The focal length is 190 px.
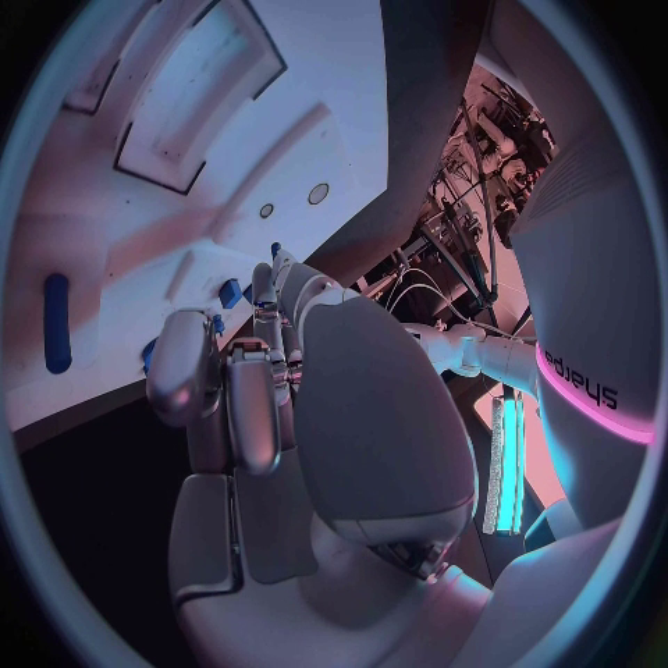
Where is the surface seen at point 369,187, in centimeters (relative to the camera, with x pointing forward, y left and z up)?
(20.1, -5.0, 14.4)

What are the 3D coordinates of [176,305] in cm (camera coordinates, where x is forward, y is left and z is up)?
(14.8, 15.1, 2.2)

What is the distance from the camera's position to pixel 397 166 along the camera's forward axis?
0.20 m

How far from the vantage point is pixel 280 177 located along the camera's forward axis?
0.375ft

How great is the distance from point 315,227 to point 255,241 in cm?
7.7

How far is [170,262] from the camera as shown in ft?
0.35

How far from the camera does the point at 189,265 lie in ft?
0.41

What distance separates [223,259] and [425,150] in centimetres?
27.2

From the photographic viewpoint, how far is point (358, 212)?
0.820 ft

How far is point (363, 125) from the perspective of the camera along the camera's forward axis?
11.4 centimetres

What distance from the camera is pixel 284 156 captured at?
102mm

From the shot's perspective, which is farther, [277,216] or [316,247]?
[316,247]

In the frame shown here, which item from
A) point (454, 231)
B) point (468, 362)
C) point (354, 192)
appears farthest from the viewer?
point (454, 231)

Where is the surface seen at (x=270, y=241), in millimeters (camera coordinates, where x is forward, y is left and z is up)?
(173, 58, 73)

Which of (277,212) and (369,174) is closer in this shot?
(277,212)

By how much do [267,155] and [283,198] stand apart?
0.04 m

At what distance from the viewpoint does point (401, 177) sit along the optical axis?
22.7 centimetres

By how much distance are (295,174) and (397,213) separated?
11.86 inches

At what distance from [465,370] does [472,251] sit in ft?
1.29

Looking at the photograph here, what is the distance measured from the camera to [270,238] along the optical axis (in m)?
0.17

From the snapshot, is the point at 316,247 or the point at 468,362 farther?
the point at 468,362

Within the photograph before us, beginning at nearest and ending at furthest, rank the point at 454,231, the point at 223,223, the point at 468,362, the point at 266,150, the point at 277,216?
the point at 266,150 → the point at 223,223 → the point at 277,216 → the point at 468,362 → the point at 454,231

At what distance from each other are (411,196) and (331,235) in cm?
18.8
